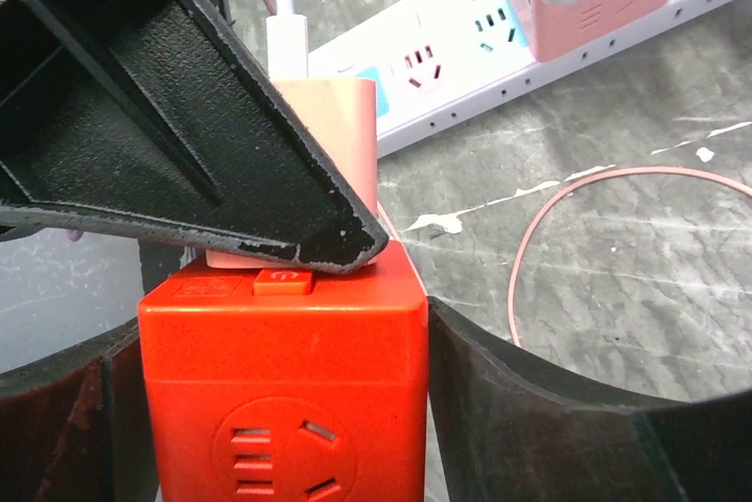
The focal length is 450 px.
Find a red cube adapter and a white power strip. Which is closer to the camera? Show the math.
Red cube adapter: pixel (285, 350), depth ≈ 8.8 cm
White power strip: pixel (442, 49), depth ≈ 25.7 cm
Comparison: 8.8 < 25.7
Closer to the camera: red cube adapter
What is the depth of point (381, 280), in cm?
9.9
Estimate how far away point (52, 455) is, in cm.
7.2
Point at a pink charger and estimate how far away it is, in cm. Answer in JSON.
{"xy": [562, 23], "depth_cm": 19.9}
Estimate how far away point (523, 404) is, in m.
0.073
